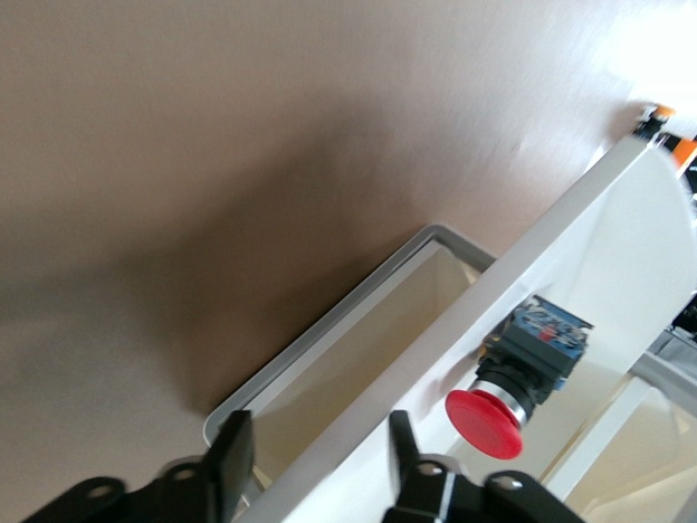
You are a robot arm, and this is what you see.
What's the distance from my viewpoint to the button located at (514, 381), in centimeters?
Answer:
18.5 centimeters.
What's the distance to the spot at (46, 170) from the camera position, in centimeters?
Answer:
17.7 centimeters.
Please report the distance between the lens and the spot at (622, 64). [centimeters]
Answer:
53.1 centimeters.
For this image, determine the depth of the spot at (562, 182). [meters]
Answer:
0.636 meters.
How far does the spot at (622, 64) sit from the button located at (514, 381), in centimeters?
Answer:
52.5 centimeters.
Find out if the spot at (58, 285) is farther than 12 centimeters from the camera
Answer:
Yes.
